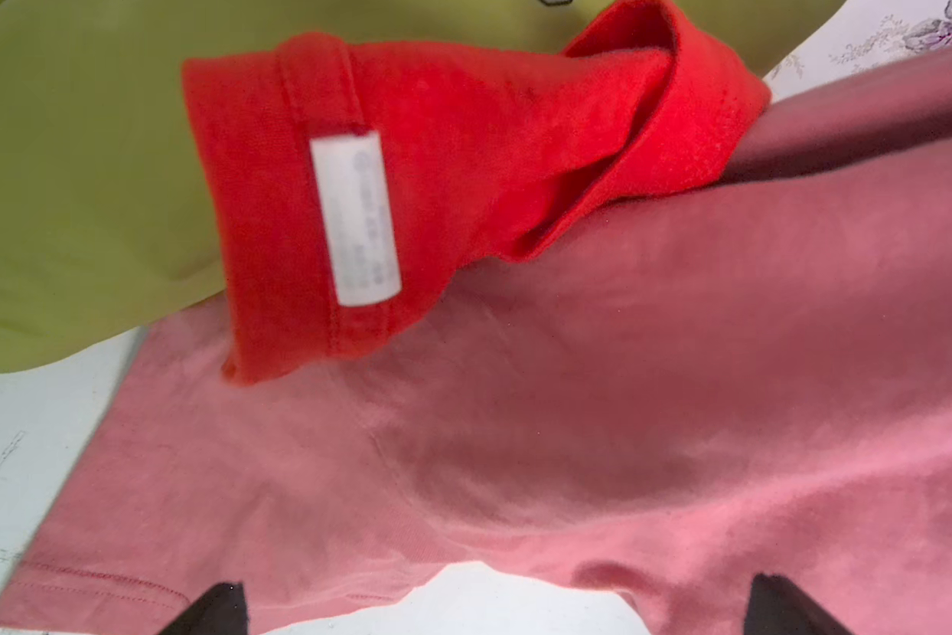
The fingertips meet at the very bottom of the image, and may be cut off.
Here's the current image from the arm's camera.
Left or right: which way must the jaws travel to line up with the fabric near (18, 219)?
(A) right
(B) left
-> (B)
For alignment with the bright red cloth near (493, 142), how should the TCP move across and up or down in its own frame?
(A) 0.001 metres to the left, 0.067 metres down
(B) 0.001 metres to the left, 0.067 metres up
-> (B)
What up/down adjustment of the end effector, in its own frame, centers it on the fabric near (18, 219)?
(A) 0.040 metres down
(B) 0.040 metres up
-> (B)
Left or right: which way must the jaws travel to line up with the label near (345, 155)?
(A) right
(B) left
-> (B)
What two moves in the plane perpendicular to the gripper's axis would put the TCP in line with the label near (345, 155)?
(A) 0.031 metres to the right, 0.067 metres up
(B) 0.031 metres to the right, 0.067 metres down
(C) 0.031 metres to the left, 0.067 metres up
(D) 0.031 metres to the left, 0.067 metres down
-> (C)
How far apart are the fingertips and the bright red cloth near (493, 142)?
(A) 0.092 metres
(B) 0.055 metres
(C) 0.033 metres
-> (A)
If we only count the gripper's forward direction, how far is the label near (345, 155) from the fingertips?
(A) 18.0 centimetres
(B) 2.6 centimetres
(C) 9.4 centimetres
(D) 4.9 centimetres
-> (D)
